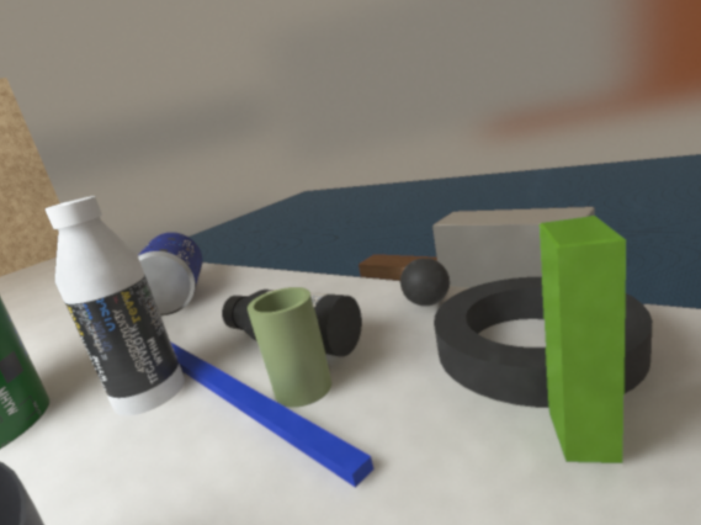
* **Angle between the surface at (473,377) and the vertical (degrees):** 0 degrees
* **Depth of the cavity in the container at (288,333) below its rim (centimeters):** 6 centimetres
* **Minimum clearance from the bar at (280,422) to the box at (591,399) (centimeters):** 8 centimetres
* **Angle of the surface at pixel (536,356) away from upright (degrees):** 90 degrees
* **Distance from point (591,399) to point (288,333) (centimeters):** 15 centimetres
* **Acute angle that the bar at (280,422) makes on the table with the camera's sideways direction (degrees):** 43 degrees
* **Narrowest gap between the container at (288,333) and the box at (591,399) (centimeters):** 12 centimetres
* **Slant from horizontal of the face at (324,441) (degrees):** 0 degrees
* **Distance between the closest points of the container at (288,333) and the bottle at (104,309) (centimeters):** 8 centimetres
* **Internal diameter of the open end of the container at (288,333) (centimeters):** 3 centimetres
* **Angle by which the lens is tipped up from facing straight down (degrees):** 72 degrees
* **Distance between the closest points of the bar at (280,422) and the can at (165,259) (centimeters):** 8 centimetres
